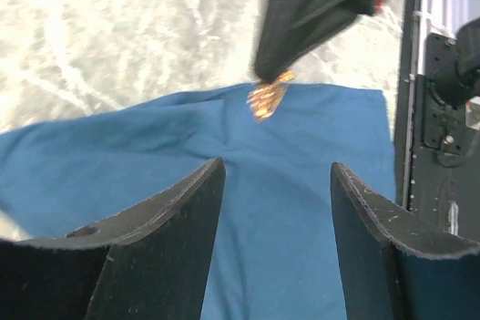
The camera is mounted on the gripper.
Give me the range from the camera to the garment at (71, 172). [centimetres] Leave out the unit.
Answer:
31.1
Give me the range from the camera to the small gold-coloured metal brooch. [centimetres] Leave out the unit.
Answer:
22.5
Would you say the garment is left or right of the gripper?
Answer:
left
